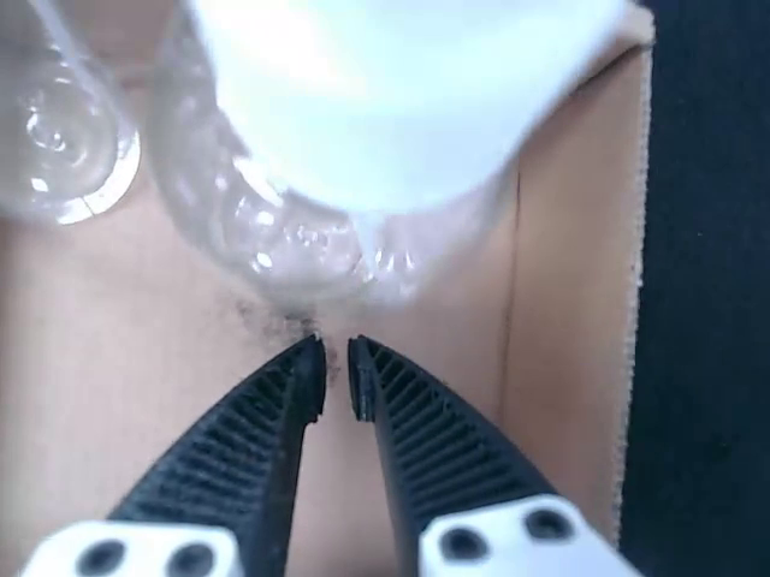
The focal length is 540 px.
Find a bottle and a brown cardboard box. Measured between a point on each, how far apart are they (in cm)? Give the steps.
Bottle: at (67, 129), depth ~ 12.7 cm
Brown cardboard box: at (126, 333), depth ~ 13.1 cm
Offset across the image ~ 4.9 cm
Depth offset = 13.1 - 12.7 = 0.4 cm
Distance = sqrt(offset across the image**2 + depth offset**2) = sqrt(4.9**2 + 0.4**2) = 4.9 cm
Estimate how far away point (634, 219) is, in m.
0.10
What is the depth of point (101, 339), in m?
0.13
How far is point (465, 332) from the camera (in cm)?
14.4
